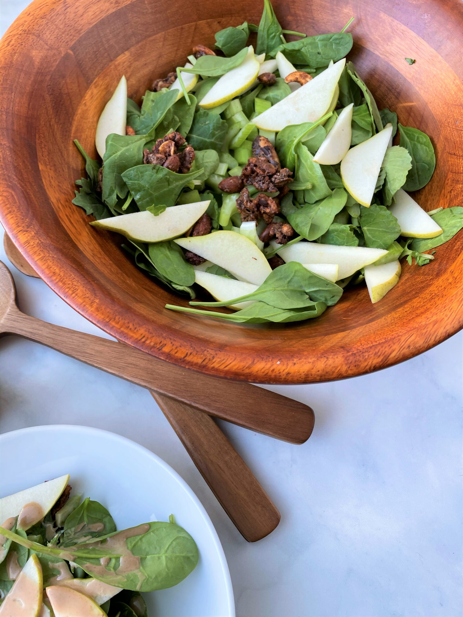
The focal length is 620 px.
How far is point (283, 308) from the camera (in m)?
0.368
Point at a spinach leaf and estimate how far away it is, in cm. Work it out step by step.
Position in the image: (259, 313)
Endpoints: (165, 306), (321, 313)
Apparent span = √((321 − 165)² + (313 − 306)²) = 156 px
Physical span ≈ 9.3 cm
Distance = focal length × physical span / apparent span = 620 × 9.3 / 156 = 37.0 cm
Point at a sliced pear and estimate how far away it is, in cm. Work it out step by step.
Position in the image: (155, 224)
Endpoints: (90, 224), (204, 213)
Apparent span = √((204 − 90)² + (224 − 213)²) = 115 px
Physical span ≈ 7.2 cm
Distance = focal length × physical span / apparent span = 620 × 7.2 / 115 = 38.8 cm
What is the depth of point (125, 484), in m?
0.420
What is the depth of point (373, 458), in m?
0.469
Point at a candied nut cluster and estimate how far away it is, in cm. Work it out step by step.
Position in the image: (170, 153)
Endpoints: (143, 150), (194, 156)
Apparent span = √((194 − 143)² + (156 − 150)²) = 51 px
Physical span ≈ 3.3 cm
Distance = focal length × physical span / apparent span = 620 × 3.3 / 51 = 40.1 cm
